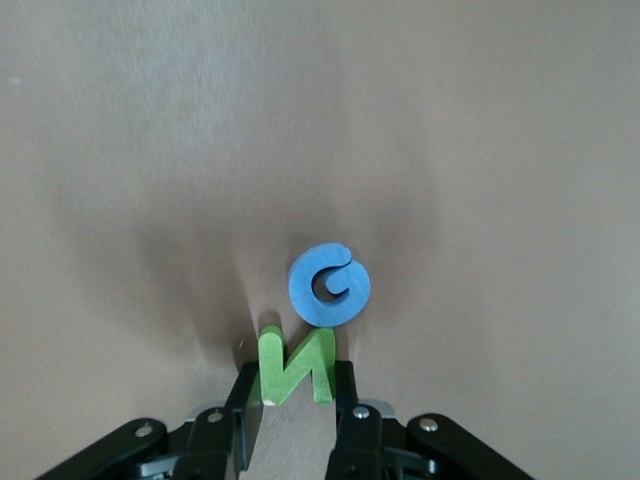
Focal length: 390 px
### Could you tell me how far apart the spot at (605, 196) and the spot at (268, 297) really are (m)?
0.151 metres

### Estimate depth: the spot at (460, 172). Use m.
0.155 metres

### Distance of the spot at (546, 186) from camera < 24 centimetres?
yep

